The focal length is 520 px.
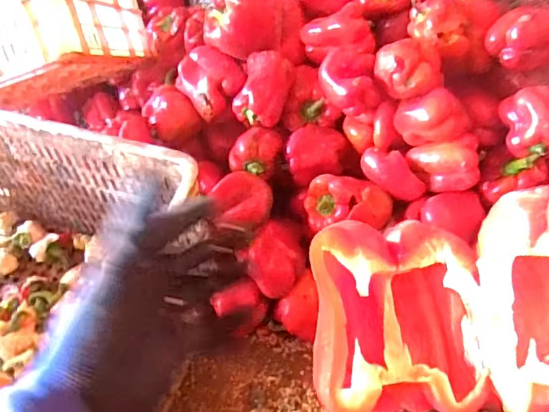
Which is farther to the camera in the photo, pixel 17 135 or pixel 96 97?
pixel 96 97

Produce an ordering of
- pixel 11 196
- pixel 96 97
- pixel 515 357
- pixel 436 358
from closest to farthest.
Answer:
pixel 515 357 < pixel 436 358 < pixel 11 196 < pixel 96 97

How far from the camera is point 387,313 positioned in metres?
0.297

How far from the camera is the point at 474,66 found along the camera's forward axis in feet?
2.655

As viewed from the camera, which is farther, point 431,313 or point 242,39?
point 242,39

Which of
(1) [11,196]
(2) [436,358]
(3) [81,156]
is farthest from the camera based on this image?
(1) [11,196]

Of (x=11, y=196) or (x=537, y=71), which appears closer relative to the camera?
(x=537, y=71)

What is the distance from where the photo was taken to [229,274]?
797 millimetres

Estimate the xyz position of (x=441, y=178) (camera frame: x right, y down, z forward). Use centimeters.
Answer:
(24.4, -4.0, 75.4)

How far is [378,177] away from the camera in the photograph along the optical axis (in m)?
0.757

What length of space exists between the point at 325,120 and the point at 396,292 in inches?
20.49

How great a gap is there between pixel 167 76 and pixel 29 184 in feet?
1.010

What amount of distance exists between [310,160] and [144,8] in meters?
0.708

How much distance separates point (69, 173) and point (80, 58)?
173mm

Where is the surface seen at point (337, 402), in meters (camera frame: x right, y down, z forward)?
(0.032, 0.098, 0.259)

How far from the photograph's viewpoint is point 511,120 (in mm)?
739

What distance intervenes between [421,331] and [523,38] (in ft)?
1.954

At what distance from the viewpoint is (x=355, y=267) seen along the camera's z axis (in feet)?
0.922

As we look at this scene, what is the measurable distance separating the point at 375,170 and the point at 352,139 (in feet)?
0.225

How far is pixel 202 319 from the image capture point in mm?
807

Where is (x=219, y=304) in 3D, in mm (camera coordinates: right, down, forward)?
(-83, 150, 788)

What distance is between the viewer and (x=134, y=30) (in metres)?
0.981

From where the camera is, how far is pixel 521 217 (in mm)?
266
